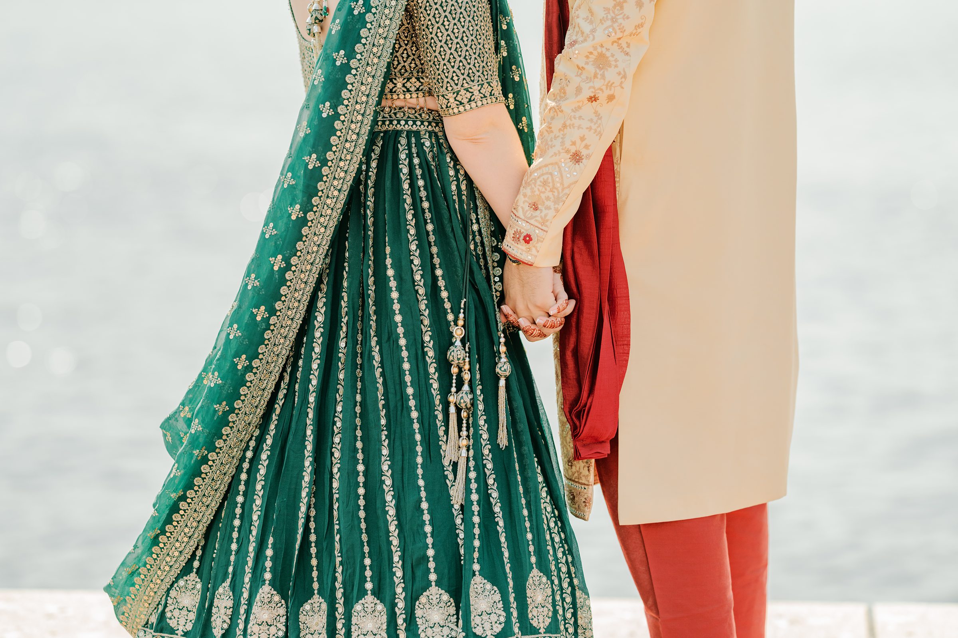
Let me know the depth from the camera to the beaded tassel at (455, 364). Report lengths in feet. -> 7.5 feet
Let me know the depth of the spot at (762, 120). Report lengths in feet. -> 7.8 feet
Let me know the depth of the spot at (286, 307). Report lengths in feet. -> 7.5 feet
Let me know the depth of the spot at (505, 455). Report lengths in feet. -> 7.5 feet
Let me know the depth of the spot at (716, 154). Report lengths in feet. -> 7.6 feet
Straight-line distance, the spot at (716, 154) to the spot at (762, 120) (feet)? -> 0.4 feet
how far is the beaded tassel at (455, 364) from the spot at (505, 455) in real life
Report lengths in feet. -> 0.6 feet
